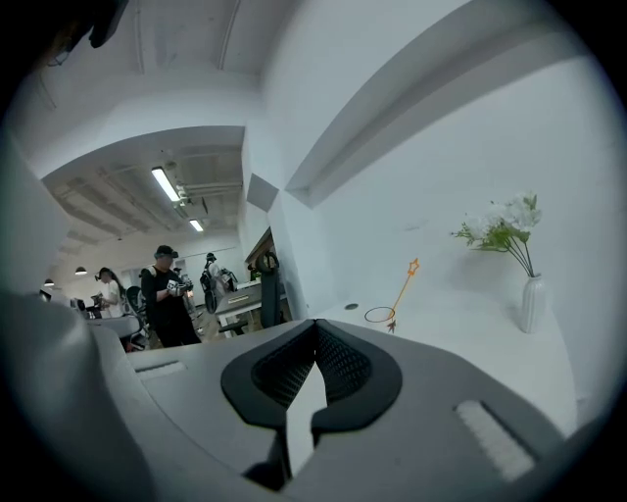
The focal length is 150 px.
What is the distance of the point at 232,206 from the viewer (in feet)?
13.233

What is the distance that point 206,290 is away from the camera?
2.734 metres

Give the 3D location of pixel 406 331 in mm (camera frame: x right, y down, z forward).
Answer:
(264, 243, 355)

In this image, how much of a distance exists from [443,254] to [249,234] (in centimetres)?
305.3

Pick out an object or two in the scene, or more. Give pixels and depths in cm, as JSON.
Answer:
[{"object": "cup", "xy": [379, 317], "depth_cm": 33.8}]

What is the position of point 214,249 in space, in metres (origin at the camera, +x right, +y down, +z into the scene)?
(-3.645, 0.046, 4.730)

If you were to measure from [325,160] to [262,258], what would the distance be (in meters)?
0.690

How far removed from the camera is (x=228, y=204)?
3.839 m

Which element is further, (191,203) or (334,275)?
(191,203)

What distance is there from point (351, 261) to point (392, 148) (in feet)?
1.727

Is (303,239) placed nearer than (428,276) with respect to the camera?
No

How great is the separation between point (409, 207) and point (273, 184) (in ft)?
2.478

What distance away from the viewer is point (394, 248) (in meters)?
0.517

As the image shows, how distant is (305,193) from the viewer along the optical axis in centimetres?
94.3

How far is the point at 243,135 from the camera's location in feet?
3.246

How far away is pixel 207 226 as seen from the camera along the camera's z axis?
467.9cm

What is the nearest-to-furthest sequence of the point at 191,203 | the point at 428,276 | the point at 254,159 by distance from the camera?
the point at 428,276 < the point at 254,159 < the point at 191,203

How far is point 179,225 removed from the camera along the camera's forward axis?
4245 millimetres
